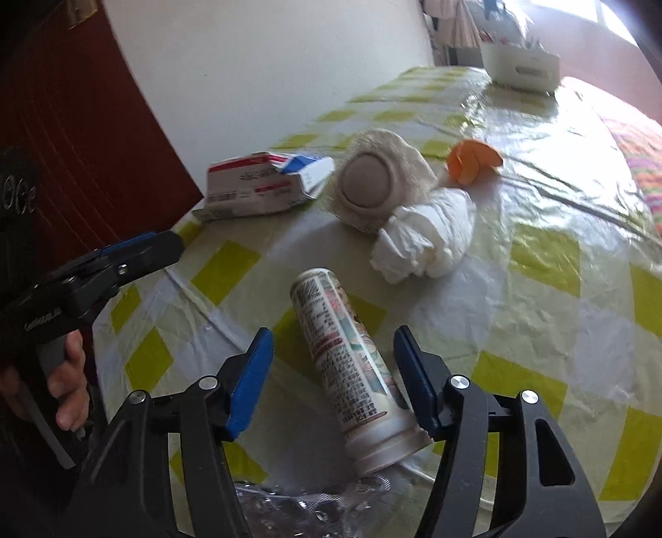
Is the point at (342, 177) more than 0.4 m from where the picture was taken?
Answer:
no
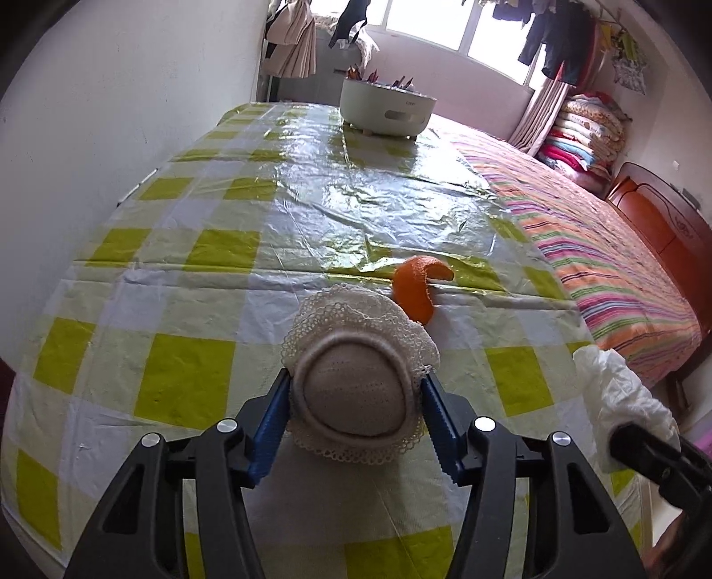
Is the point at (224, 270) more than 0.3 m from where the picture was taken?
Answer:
no
